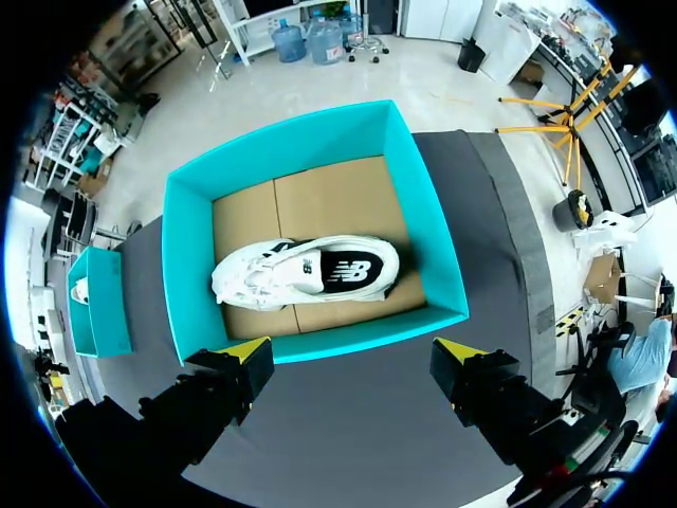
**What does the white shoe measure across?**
7.4 cm

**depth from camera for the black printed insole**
30.6 cm

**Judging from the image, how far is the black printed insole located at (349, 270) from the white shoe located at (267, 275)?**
11.2 cm

